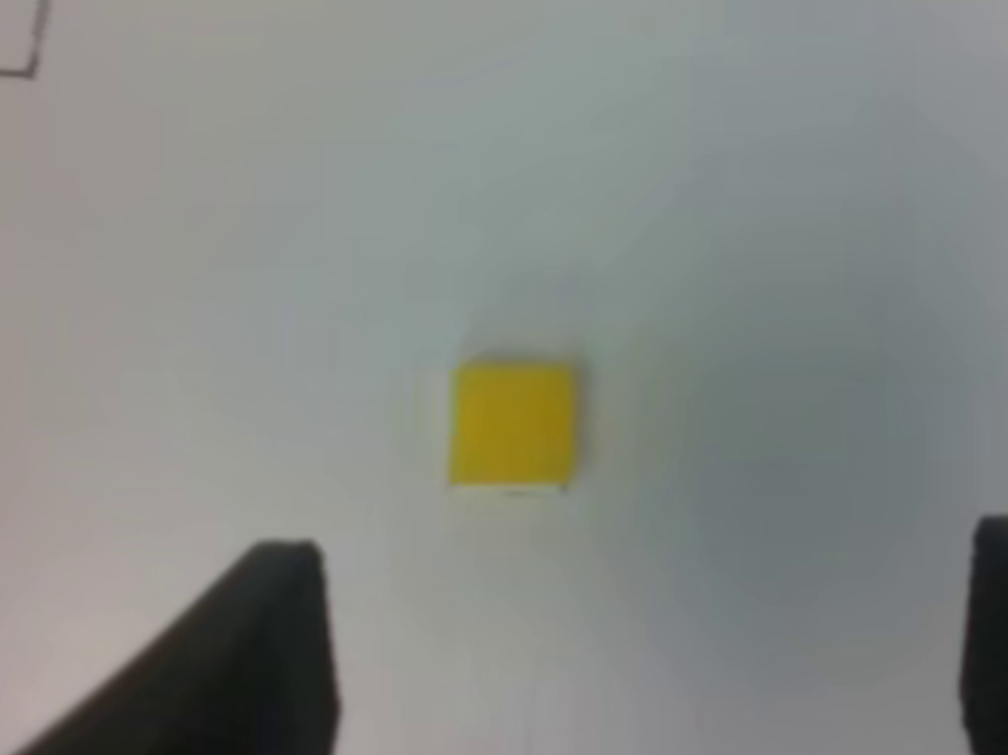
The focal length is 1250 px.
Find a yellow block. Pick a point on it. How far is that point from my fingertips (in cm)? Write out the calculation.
Where the fingertips would meet: pixel (634, 599), depth ≈ 12.0 cm
Yellow block: pixel (514, 436), depth ≈ 40.8 cm
Forward = object depth − fingertip depth = 40.8 − 12.0 = 28.8 cm
Right of the fingertips ≈ -2.8 cm
Down from the fingertips ≈ 2.1 cm
Distance = √(forward² + right² + down²) = √(28.8² + (-2.8)² + 2.1²) = 29.0 cm
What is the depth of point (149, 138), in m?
0.459
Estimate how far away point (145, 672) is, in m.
0.111
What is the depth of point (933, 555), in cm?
45.3
